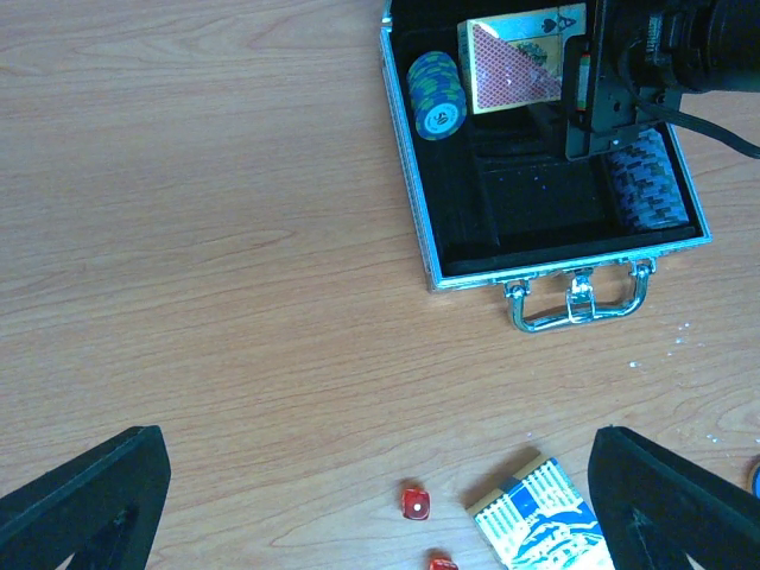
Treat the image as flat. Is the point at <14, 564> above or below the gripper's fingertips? Below.
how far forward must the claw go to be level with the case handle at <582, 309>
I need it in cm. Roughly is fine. 22cm.
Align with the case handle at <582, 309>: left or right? Right.
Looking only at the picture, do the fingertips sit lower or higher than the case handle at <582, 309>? Lower.
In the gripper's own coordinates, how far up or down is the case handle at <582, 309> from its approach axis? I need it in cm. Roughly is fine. Down 8cm.
